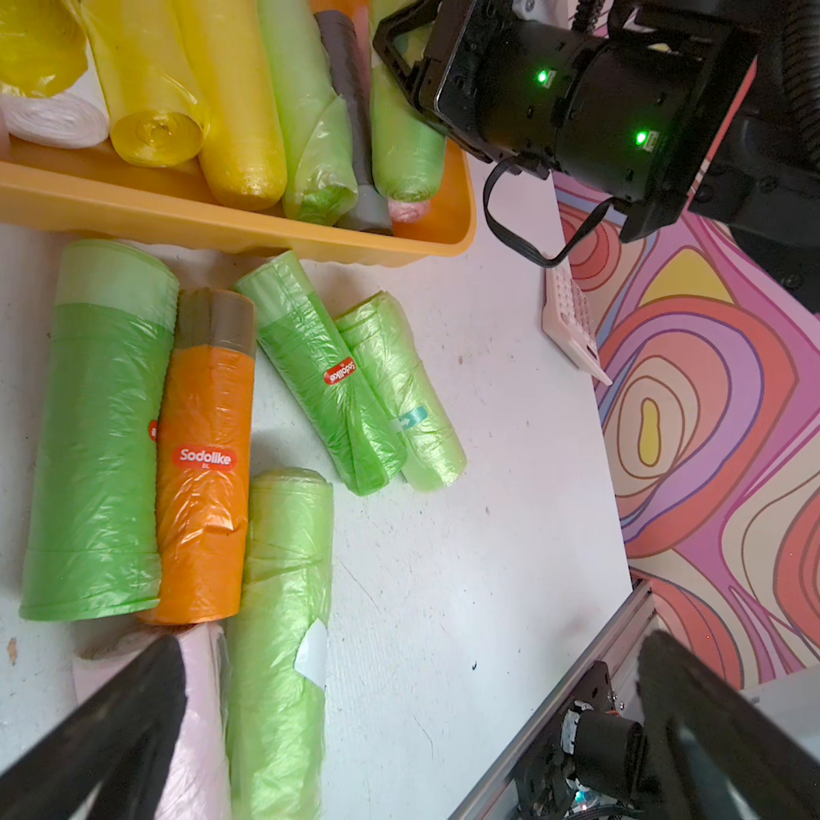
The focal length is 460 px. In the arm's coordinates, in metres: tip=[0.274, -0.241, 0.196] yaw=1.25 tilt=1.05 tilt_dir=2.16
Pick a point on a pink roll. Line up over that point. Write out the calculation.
Pink roll: at (206, 717)
Where the gripper would land: (151, 605)
Offset right in the image ≈ 0.026 m
Offset up in the image ≈ -0.042 m
Image right, in the arm's axes = (cos(yaw), sin(yaw)) = (cos(1.25), sin(1.25)) = (0.315, 0.949)
Image up, in the arm's axes = (-sin(yaw), cos(yaw)) = (-0.949, 0.315)
Move = offset right × image right + offset up × image up = 0.026 × (0.315, 0.949) + (-0.042) × (-0.949, 0.315) = (0.048, 0.011) m
Target = tip + move = (0.274, -0.241) + (0.048, 0.011) = (0.322, -0.230) m
Length of the move = √(0.048² + 0.011²) = 0.049 m
Lined up to begin with (within 0.02 m)? 0.049 ≥ 0.02, so no
